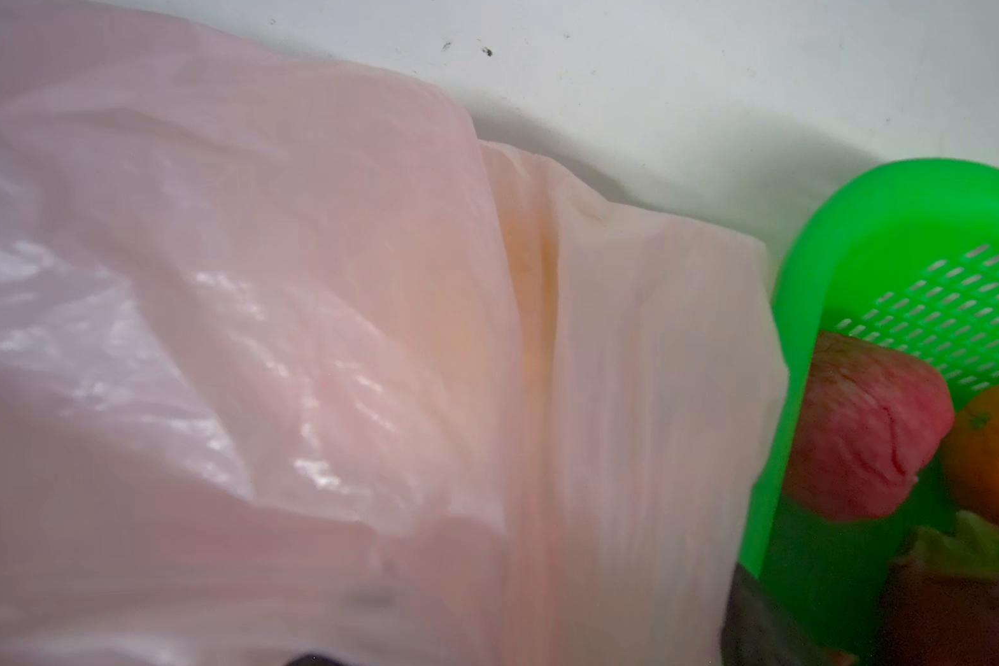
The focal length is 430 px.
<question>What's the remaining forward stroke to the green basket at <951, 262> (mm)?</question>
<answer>98 millimetres in the pointing direction.</answer>
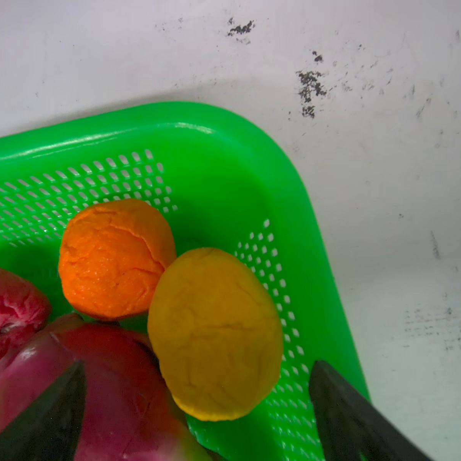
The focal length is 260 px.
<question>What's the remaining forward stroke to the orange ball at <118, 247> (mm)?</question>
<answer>59 millimetres in the pointing direction.</answer>
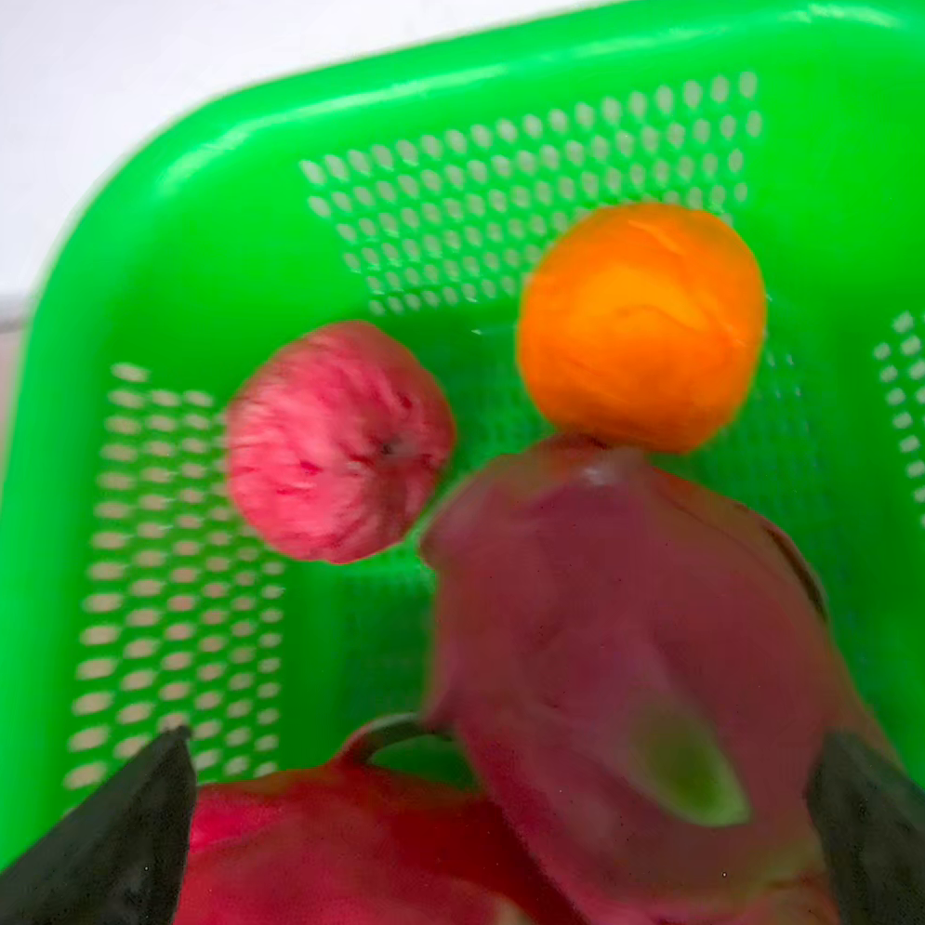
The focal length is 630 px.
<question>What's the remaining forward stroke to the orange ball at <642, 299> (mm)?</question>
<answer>95 millimetres in the pointing direction.</answer>
